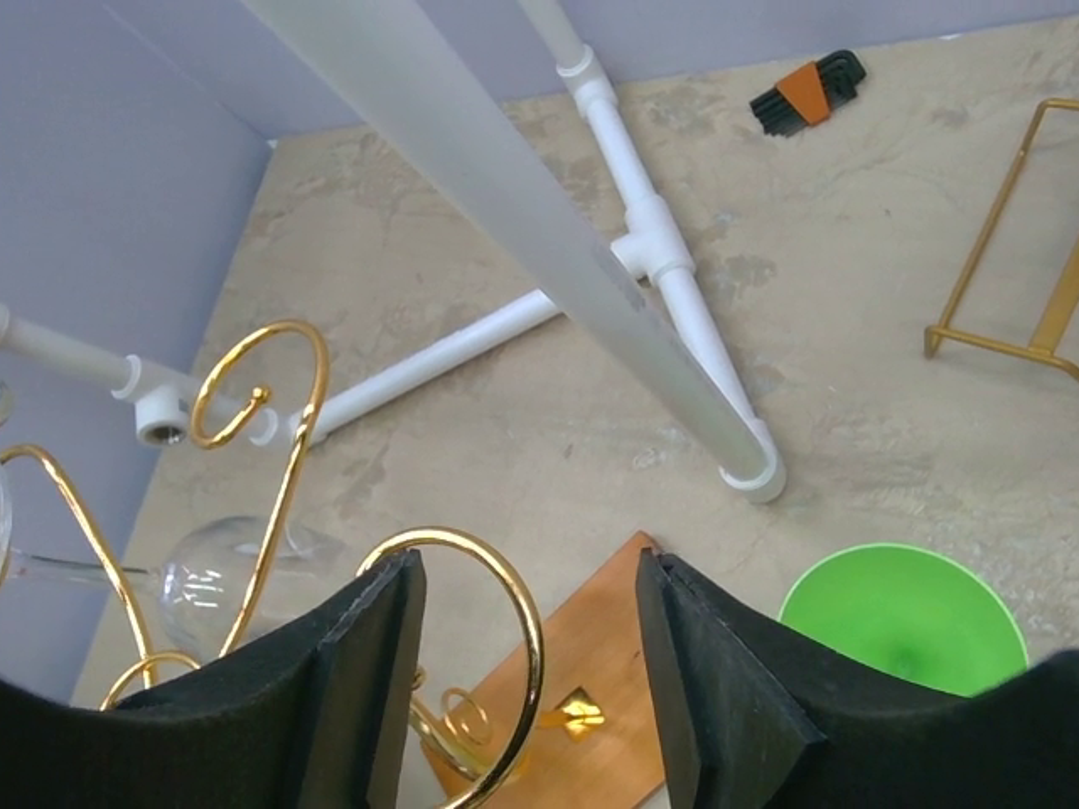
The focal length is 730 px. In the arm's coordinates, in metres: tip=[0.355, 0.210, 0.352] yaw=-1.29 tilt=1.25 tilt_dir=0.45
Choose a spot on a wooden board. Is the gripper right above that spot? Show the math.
Wooden board: pixel (599, 771)
Spot straight below the gripper: (809, 655)
Gap right in the picture ≈ -0.127 m
Gap up in the picture ≈ -0.062 m
Picture right, in the arm's axes = (cos(yaw), sin(yaw)) = (cos(-1.29), sin(-1.29)) = (0.277, -0.961)
Picture up, in the arm's axes = (-sin(yaw), cos(yaw)) = (0.961, 0.277)
Move = gap right * picture right + gap up * picture up = -0.127 * (0.277, -0.961) + (-0.062) * (0.961, 0.277) = (-0.095, 0.105) m
Goal = tip + move = (0.355, 0.210) + (-0.095, 0.105) = (0.260, 0.315) m
Distance to move = sqrt((-0.095)^2 + 0.105^2) = 0.142 m
Lined up (within 0.02 m)? 0.142 >= 0.02, so no
